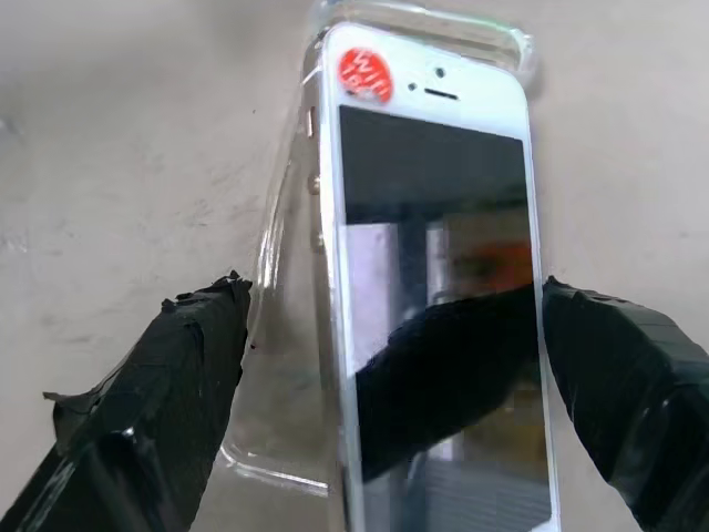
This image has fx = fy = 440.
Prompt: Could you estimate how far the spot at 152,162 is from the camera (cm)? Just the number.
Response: 10.7

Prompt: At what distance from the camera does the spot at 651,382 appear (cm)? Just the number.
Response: 6.2

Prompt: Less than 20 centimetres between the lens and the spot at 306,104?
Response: yes

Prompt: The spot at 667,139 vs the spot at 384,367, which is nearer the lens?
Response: spot at 384,367

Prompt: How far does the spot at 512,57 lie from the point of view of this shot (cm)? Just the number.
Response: 11.7

